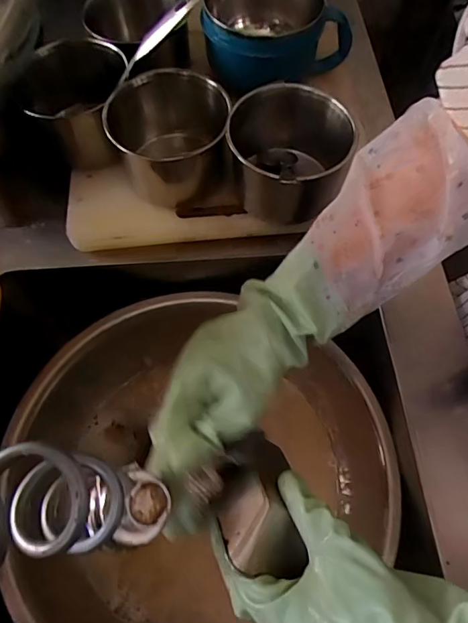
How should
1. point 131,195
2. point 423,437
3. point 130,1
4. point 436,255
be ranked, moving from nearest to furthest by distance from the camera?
point 436,255 → point 423,437 → point 131,195 → point 130,1

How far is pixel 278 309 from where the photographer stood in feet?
1.07

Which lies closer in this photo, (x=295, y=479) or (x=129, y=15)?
(x=295, y=479)

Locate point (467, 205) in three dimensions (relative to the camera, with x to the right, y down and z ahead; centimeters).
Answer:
(17.1, -7.7, 33.5)

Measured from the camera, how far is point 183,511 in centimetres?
32.2

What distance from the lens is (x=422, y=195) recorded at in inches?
13.24

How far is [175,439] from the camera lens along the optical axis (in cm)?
31.1

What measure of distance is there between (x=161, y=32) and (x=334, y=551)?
1.449 feet

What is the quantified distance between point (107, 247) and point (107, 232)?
0.66 inches

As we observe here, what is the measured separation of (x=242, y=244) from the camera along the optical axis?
19.58 inches

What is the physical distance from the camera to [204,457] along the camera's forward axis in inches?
12.22

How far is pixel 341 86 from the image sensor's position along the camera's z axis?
574 millimetres

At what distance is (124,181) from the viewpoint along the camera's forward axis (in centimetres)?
50.4

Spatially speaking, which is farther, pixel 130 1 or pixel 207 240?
pixel 130 1

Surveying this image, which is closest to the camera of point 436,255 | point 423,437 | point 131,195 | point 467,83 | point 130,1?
point 467,83

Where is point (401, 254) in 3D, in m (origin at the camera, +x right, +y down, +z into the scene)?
(0.132, -0.044, 0.359)

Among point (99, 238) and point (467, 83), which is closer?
point (467, 83)

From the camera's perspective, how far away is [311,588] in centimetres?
28.1

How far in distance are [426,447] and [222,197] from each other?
328 mm

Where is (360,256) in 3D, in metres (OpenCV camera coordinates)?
(0.097, -0.042, 0.351)

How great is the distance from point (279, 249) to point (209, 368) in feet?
0.73

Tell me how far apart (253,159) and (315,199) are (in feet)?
0.30

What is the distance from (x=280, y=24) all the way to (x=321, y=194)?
23.9 cm
